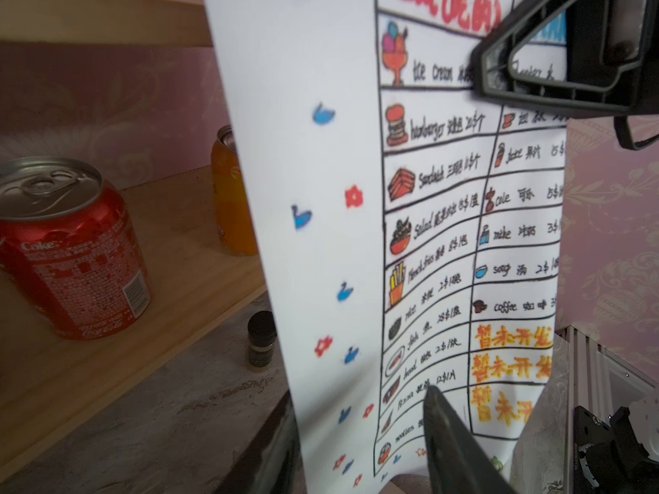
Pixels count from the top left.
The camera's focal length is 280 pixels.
**Question:** Would rotating the camera to the left push the red cola can at pixel [51, 225] further from the centre of view?
A. yes
B. no
**Answer:** B

**Question:** Suppose the red cola can at pixel [51, 225] is to be moved into the small black-lidded jar at pixel [260, 352]'s column of the photo. Is the needed shift toward the right?
A. yes
B. no
**Answer:** A

**Question:** Reading the image from its left edge, does the menu at pixel [405, 179] come later than the small black-lidded jar at pixel [260, 352]?
A. no
B. yes
**Answer:** B

**Question:** Does the small black-lidded jar at pixel [260, 352] fail to be farther from the lens than the red cola can at pixel [51, 225]?
A. yes
B. no
**Answer:** B

**Question:** Trimming the image upward from its lower edge, which of the menu at pixel [405, 179] or the small black-lidded jar at pixel [260, 352] is the first to be trimmed off?
A. the menu
B. the small black-lidded jar
**Answer:** B

